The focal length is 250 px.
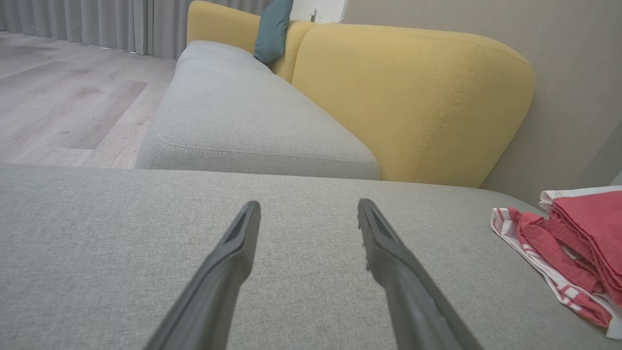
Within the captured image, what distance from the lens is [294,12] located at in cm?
251.0

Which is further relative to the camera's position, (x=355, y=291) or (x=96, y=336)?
(x=355, y=291)

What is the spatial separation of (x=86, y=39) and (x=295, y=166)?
3.510m

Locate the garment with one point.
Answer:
(589, 246)

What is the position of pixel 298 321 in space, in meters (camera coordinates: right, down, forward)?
(-0.009, 0.102, 0.168)

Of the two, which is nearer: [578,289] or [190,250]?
[190,250]

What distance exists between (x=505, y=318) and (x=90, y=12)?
12.753 feet

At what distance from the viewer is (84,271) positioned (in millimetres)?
162

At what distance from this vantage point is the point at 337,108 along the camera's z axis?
0.961 metres

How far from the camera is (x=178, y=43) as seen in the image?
2.974 meters

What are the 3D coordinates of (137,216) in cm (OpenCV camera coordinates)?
(-15.9, 3.8, 22.2)

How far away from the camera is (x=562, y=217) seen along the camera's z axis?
30.2 cm

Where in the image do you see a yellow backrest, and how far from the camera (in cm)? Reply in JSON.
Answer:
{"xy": [405, 98], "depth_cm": 66.1}

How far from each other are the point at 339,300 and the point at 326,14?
6.842 ft

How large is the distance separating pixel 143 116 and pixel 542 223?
1617 mm

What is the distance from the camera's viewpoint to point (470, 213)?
401mm

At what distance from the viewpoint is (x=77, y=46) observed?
243.4cm

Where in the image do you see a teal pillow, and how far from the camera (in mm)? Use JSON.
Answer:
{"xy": [273, 26], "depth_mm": 1602}

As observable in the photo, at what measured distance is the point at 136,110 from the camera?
4.524 feet

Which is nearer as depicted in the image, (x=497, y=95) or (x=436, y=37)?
(x=497, y=95)
